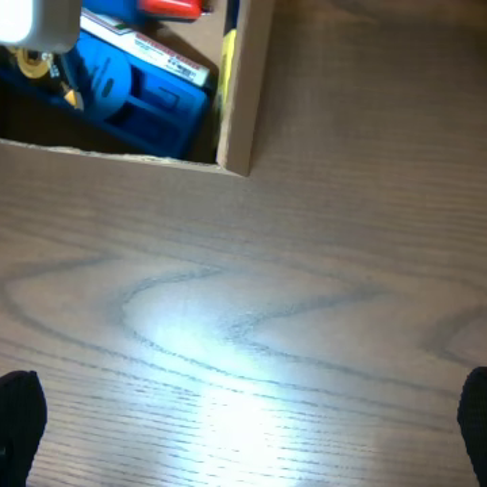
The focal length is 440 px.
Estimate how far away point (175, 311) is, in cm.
32.7
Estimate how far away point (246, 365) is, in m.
0.326
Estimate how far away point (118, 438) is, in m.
0.343
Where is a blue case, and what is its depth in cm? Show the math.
Pixel: (146, 106)
Edges: (89, 121), (124, 51)
Apparent size = √((124 - 89)² + (121 - 51)²) = 78 px
Real size ≈ 5.1 cm
Distance from the camera = focal length · real size / apparent size = 440 · 5.1 / 78 = 28.8 cm
